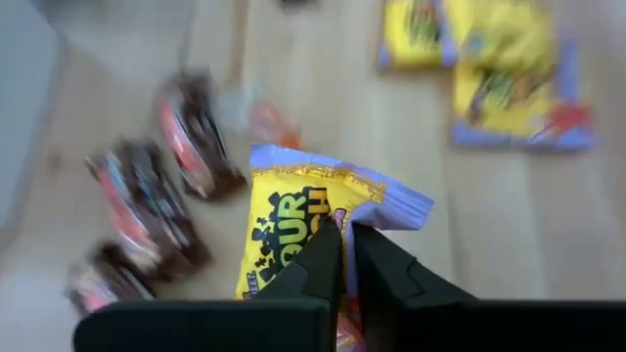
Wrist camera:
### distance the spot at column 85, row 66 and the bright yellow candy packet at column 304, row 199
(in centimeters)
23.3 centimeters

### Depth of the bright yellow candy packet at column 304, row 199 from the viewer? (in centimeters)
11.2 centimeters

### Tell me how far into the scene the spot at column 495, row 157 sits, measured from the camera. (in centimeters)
19.0 centimeters

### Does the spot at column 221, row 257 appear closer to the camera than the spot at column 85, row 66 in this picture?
yes

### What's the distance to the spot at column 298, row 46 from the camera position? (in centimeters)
22.7 centimeters

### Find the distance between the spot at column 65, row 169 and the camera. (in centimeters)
21.4 centimeters

